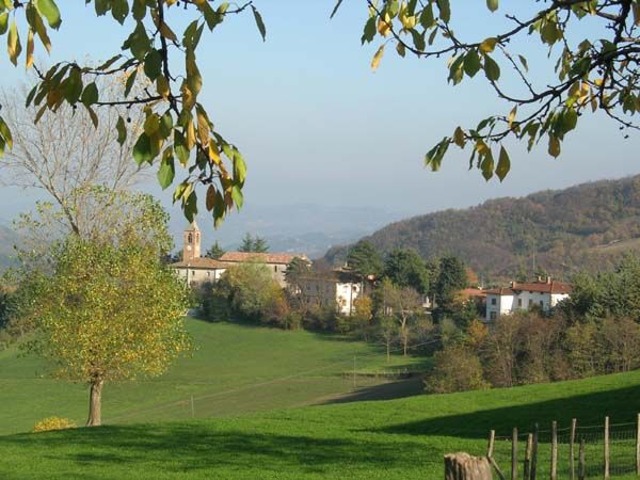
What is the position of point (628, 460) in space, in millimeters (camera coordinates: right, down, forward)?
(4402, 3140, 12367)

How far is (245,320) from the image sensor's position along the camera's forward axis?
246 ft

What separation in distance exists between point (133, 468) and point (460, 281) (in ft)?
196

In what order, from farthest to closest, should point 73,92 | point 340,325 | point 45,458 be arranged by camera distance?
point 340,325 → point 45,458 → point 73,92

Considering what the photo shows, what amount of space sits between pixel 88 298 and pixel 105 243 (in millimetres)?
1604

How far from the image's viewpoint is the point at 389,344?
6359 cm

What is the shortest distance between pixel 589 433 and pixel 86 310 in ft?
38.6

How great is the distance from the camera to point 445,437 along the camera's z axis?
16141 millimetres

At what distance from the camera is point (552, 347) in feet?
133

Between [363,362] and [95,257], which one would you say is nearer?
[95,257]

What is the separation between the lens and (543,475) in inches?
448

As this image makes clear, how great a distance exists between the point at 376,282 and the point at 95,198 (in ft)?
193

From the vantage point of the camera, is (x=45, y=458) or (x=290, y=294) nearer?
(x=45, y=458)

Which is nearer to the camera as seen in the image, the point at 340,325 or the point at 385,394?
the point at 385,394

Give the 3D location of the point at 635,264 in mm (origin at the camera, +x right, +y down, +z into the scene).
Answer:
(16995, 1294, 46781)

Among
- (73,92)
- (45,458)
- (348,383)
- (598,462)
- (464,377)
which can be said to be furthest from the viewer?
(348,383)

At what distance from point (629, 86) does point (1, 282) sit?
1921cm

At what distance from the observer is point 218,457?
46.9 feet

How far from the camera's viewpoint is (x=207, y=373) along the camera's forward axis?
56625 millimetres

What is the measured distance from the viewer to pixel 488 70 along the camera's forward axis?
12.8 feet

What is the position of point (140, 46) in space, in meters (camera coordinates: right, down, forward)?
(-0.57, -0.61, 2.76)

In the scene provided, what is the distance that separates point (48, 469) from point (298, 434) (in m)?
4.99

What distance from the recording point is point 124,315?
21.2 meters
